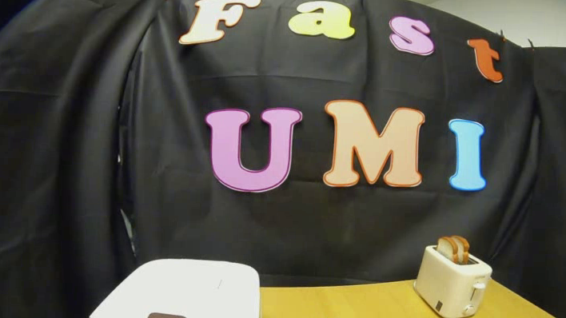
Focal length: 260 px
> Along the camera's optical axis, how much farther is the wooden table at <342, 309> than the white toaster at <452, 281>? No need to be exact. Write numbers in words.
Eleven centimetres.
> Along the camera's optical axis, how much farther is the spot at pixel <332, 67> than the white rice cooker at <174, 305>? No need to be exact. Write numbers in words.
Fifty-two centimetres.
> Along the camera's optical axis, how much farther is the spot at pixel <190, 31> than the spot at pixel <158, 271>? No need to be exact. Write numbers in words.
Forty-six centimetres.
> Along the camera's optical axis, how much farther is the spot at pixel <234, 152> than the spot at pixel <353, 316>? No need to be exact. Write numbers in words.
Thirty-one centimetres.
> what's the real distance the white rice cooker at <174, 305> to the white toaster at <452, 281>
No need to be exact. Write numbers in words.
Fifty-five centimetres.
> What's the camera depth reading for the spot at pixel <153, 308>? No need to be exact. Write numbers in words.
Twenty-four centimetres.
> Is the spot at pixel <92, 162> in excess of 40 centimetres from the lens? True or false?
True.
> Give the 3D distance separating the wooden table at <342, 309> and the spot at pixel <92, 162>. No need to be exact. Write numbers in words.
Eighty-four centimetres.
